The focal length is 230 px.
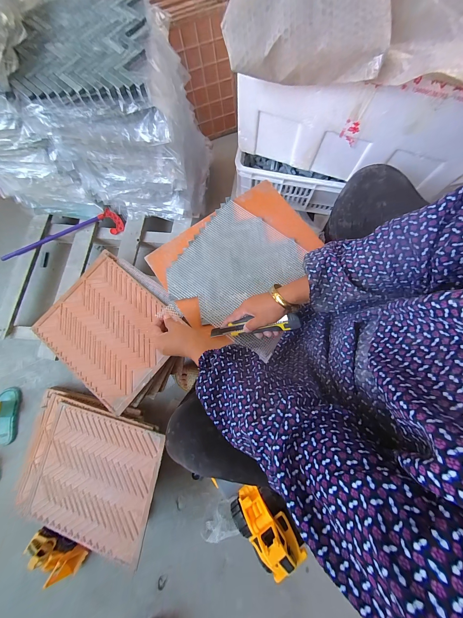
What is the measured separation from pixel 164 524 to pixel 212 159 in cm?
111.5

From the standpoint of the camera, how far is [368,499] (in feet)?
0.530

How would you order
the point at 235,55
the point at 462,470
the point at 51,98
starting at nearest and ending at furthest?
the point at 462,470
the point at 235,55
the point at 51,98

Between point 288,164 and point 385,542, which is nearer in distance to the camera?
point 385,542

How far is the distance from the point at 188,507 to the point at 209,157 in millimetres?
1069

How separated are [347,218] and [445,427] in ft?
1.324

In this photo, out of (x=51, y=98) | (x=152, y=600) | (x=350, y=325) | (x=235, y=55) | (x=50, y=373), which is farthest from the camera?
(x=50, y=373)

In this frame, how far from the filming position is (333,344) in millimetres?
349

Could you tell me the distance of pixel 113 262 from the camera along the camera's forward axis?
2.100 ft

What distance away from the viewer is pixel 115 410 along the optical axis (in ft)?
1.786

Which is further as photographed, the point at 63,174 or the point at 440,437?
the point at 63,174

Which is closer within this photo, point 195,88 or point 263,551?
point 263,551

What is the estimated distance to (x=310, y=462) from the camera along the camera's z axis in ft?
0.708

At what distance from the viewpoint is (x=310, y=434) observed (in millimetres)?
237

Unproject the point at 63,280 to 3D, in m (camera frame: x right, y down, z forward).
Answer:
(-0.532, -0.089, 0.718)

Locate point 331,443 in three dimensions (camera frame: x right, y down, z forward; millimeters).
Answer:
(94, 127, 214)

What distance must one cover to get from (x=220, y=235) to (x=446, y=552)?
519mm

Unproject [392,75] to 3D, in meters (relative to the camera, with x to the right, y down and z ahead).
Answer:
(0.260, -0.377, 0.367)

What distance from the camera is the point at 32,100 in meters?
0.424

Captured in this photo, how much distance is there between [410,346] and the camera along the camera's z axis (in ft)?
0.750

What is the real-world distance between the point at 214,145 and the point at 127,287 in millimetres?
613

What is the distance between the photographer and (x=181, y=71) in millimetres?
534

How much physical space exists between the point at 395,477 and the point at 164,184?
2.305ft
